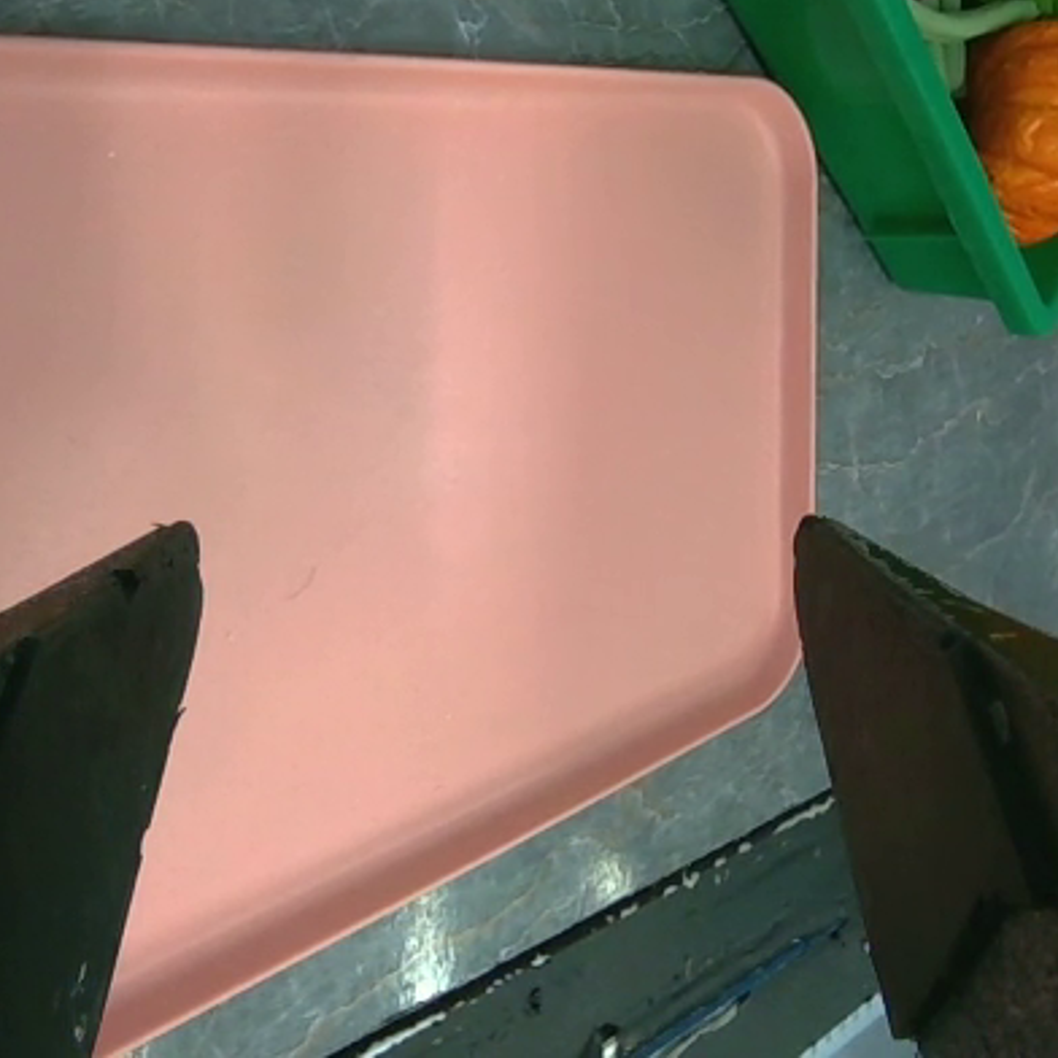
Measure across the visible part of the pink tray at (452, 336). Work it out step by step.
Physical size ≈ 22.1 cm
Opposite edges: (277, 55), (277, 967)
Size in the image = 967 - 55 = 912 px
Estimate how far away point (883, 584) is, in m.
0.115
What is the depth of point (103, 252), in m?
0.225
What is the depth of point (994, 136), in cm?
36.2
